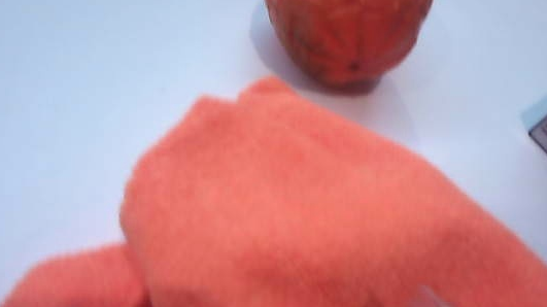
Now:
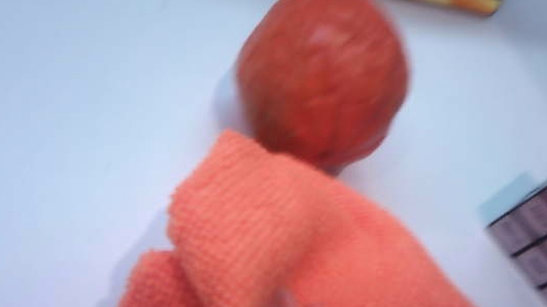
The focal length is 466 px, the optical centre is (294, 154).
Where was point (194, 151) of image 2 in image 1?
[233, 77]
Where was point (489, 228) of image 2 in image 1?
[530, 134]
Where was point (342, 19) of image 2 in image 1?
out of view
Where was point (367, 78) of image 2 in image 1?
out of view
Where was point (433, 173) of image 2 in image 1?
[471, 85]
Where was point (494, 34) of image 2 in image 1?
out of view
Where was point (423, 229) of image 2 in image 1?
[460, 138]
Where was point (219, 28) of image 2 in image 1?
out of view
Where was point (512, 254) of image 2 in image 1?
out of view
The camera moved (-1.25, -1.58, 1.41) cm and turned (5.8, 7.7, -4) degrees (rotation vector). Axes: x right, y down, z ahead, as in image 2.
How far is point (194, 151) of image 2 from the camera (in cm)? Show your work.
Match in image 1: (233, 77)
Lens distortion: small
With the camera's turn undone = (233, 77) rotated by (-5.8, -7.7, 4) degrees = (173, 117)
Shift in y = 117 - 151 = -34 px
Pixels from centre = 117 - 154 = -37 px
Depth = (focal length * move down - pixels from centre * move ahead) / shift = (466 * (-1.58) - (-37) * 1.41) / (-34) = (-736.28 - (-52.17)) / (-34) = -684.11 / (-34) = 20.1 cm
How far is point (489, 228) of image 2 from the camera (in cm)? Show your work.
Match in image 1: (530, 134)
Lens distortion: small
With the camera's turn undone = (530, 134) rotated by (-5.8, -7.7, 4) degrees = (456, 195)
Shift in x = 456 - 489 = -33 px
Pixels from centre = 456 - 294 = 162 px
Depth = (focal length * move right - pixels from centre * move ahead) / shift = (466 * (-1.25) - 162 * 1.41) / (-33) = (-582.5 - 228.42) / (-33) = -810.92 / (-33) = 24.6 cm
